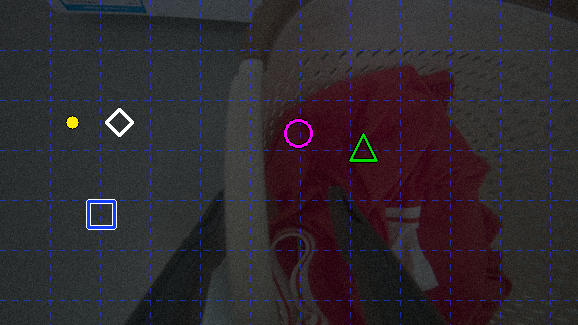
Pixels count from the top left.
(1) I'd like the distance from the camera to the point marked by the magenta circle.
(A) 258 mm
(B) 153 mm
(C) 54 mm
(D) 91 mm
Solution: B
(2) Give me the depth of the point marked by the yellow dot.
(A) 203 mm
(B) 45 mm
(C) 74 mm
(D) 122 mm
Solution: A
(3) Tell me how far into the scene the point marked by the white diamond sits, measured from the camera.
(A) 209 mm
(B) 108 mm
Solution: A
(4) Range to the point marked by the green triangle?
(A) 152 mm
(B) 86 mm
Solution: A
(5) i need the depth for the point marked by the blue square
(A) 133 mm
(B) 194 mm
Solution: B
